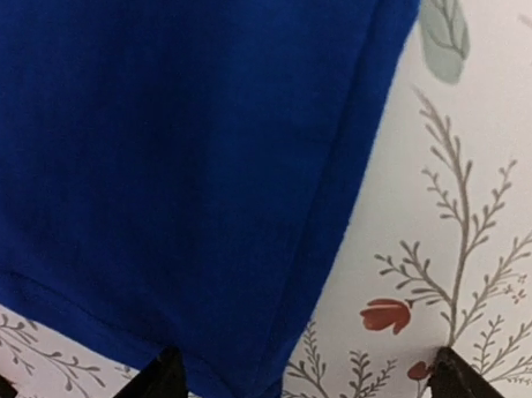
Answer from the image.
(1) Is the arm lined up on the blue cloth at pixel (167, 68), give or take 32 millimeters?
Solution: No.
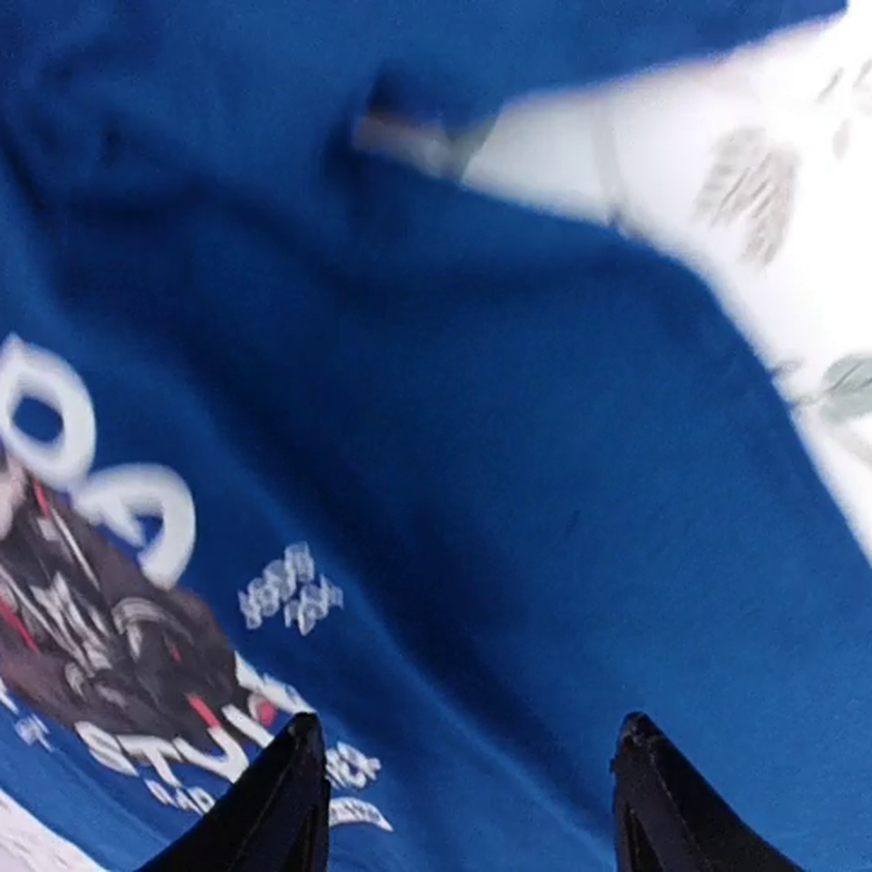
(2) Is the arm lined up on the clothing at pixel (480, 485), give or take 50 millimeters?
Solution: Yes.
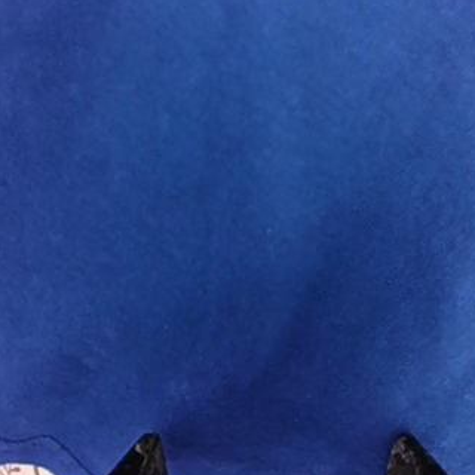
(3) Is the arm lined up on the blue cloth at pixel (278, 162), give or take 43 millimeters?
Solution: No.
